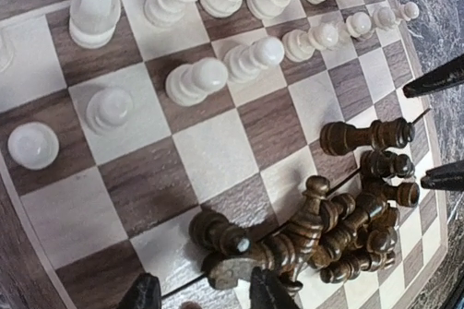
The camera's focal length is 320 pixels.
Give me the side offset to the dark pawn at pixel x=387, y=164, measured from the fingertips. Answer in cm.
right by 10 centimeters
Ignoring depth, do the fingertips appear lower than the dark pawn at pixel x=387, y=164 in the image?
yes
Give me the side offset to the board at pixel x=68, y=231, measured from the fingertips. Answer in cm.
left by 5 centimeters
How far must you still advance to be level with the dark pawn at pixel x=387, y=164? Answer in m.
about 0.06 meters
